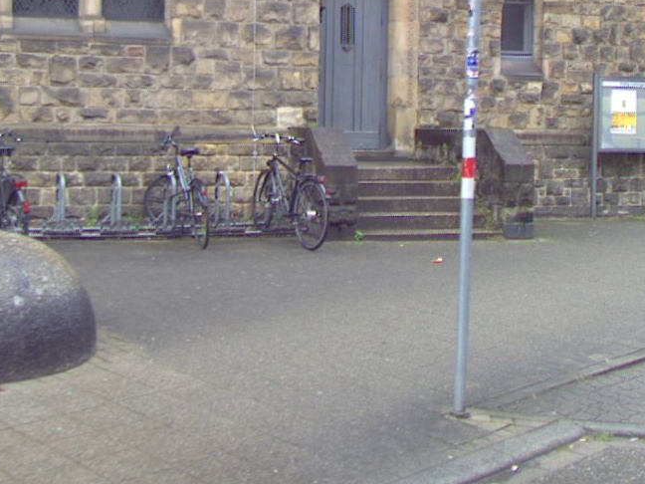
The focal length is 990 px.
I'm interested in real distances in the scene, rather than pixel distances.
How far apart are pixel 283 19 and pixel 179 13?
1.29 m

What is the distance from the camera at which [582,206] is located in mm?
14665

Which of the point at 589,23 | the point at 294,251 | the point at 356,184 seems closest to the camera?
the point at 294,251

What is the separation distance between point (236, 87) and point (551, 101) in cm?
517

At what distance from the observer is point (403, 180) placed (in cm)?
1206

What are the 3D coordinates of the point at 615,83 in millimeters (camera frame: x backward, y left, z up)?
(-14338, -4168, 2204)

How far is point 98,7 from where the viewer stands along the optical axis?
1100cm

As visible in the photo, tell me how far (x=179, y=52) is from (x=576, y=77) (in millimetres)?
6291

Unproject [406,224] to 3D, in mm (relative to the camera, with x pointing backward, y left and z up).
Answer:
(-11501, -948, 200)

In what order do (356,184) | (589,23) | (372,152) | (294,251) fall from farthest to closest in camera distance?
(589,23)
(372,152)
(356,184)
(294,251)

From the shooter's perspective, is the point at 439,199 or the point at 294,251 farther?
the point at 439,199

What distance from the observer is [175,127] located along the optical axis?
11005 millimetres

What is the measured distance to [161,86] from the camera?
11263 millimetres

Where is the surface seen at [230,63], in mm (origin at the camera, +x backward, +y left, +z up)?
(-11544, 1091, 2039)

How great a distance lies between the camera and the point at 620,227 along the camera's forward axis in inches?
512

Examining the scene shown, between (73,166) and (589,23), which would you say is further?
(589,23)

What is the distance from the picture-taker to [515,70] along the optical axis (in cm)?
1419

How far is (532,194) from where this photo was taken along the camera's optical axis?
14326 millimetres

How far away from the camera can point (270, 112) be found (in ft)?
38.6

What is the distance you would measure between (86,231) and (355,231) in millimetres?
2981

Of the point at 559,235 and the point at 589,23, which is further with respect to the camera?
the point at 589,23

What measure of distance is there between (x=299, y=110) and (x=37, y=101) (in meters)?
3.14

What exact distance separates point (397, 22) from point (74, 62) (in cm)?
479
